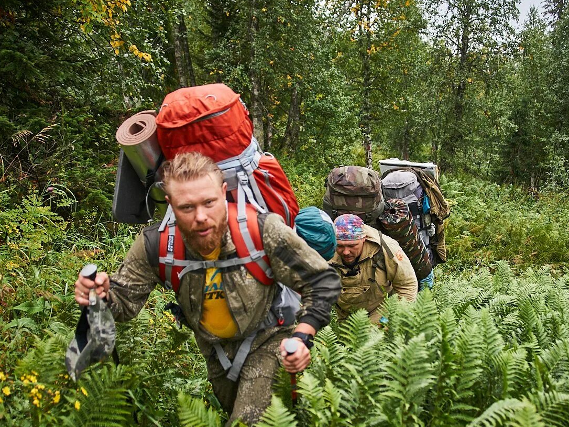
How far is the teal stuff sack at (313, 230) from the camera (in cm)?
331.2
